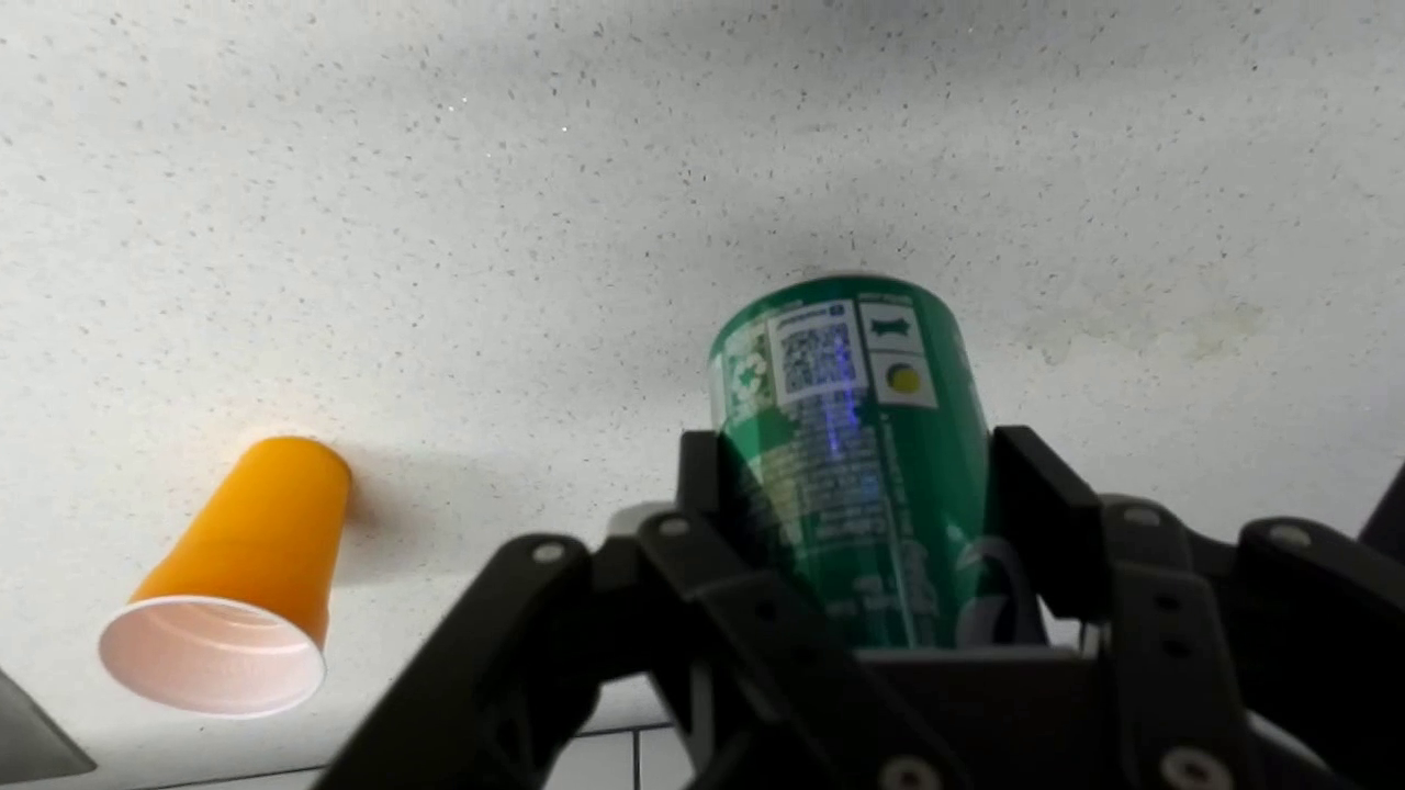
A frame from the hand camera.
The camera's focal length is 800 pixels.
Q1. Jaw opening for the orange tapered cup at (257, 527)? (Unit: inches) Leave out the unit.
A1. 3.2

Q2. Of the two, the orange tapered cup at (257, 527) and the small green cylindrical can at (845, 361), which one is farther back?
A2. orange tapered cup

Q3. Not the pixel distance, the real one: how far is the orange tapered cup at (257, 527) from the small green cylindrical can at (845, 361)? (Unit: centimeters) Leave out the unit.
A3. 32.8

